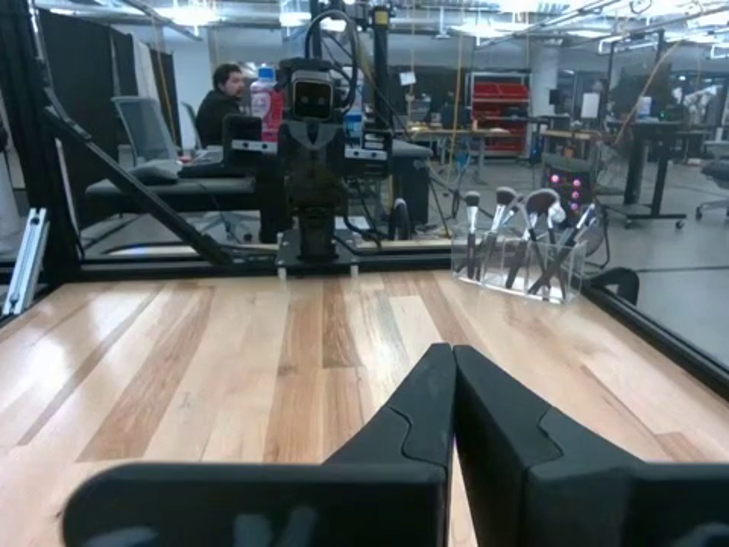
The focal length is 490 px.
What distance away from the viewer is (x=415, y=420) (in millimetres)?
70

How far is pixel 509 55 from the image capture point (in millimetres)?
4272

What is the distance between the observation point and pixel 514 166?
174.42 inches

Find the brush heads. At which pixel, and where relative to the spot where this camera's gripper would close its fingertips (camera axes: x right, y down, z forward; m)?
[538,205], offset (0.224, -0.113, 0.562)

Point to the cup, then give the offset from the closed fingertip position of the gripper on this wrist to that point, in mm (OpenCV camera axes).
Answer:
(527, 262), offset (203, -35, 547)

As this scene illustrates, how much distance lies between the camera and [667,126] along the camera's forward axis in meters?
4.26

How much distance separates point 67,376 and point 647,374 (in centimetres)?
55.5

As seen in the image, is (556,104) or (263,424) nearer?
(263,424)

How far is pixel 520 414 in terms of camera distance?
0.232ft

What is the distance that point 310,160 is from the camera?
0.53 metres

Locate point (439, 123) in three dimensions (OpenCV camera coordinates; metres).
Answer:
(0.691, -1.360, 4.446)

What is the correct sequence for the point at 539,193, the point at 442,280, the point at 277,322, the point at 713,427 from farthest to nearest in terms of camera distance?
1. the point at 442,280
2. the point at 539,193
3. the point at 277,322
4. the point at 713,427

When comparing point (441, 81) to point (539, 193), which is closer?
point (539, 193)

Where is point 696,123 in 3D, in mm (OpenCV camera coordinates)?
(3027, -1367, 4240)

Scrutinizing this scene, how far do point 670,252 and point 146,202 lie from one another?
4133 millimetres

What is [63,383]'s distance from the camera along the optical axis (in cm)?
46.7

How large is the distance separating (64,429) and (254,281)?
350mm

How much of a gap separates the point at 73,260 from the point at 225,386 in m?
0.41

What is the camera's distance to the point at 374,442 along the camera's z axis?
0.06 m
